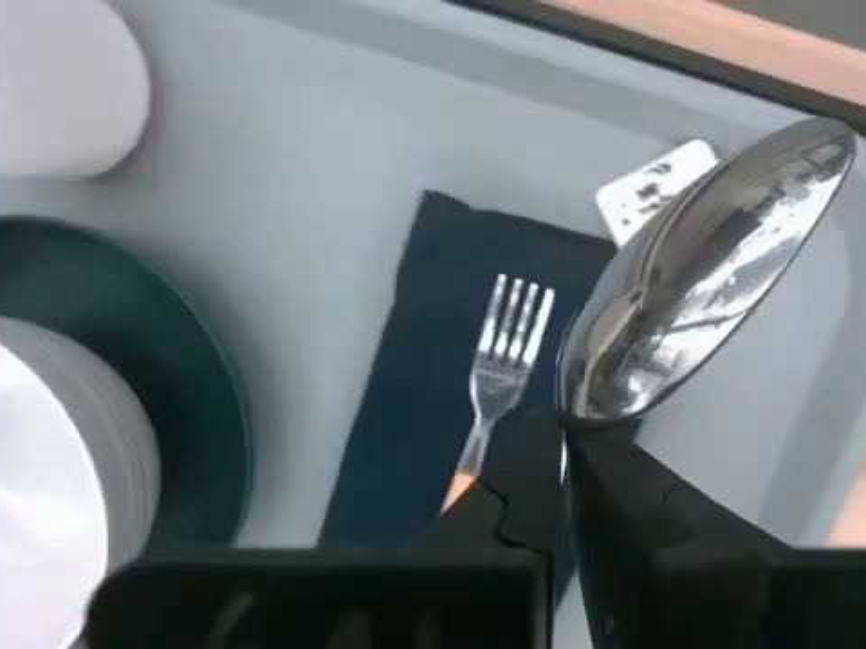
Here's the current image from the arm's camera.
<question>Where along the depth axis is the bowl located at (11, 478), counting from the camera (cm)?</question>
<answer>28.7 cm.</answer>
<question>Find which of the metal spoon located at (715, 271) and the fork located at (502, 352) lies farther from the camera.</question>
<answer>The fork.</answer>
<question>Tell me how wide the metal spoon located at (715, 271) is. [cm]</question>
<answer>2.3 cm.</answer>
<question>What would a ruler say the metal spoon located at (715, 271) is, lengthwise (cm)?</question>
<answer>6.9 cm.</answer>
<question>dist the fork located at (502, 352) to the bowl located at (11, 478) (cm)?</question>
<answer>25.1 cm.</answer>
